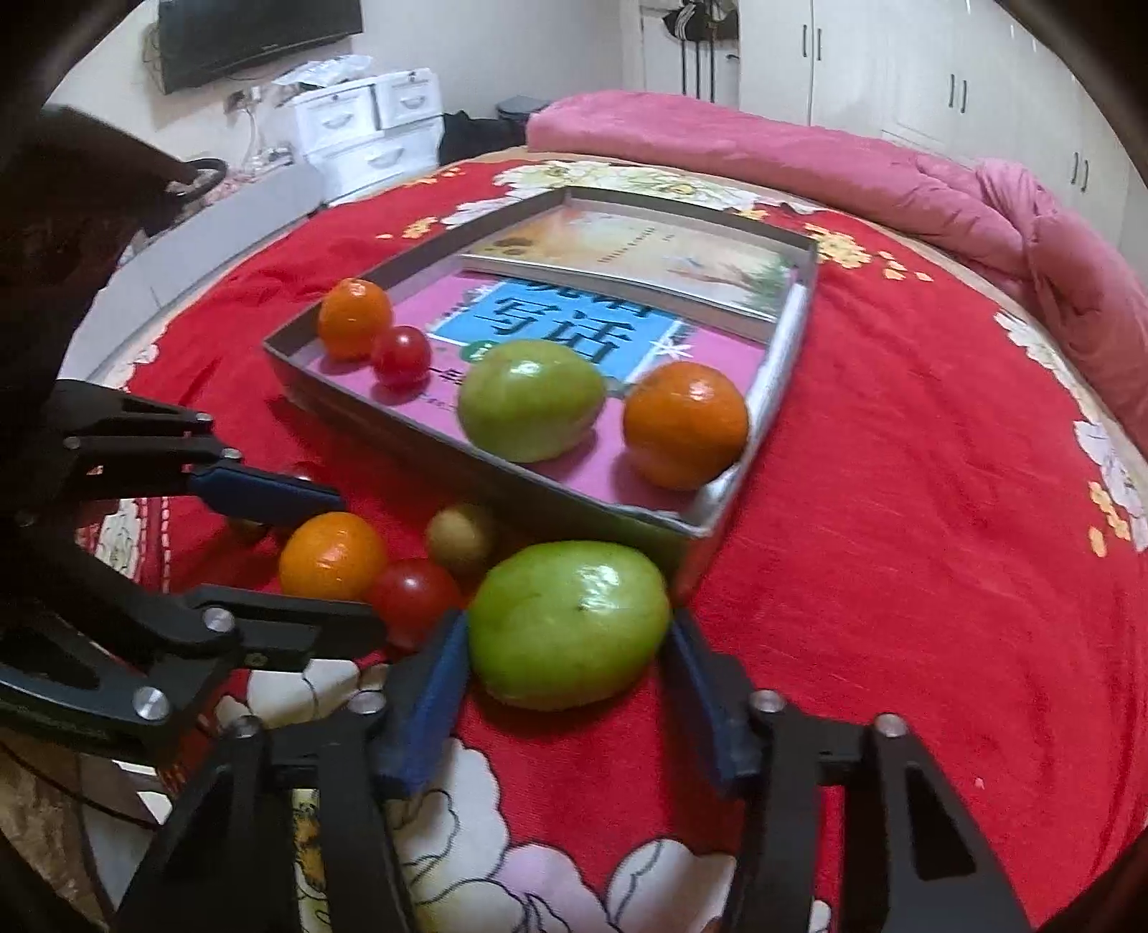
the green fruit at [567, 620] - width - 0.049m
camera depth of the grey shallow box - 0.100m
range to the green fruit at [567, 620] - 0.093m
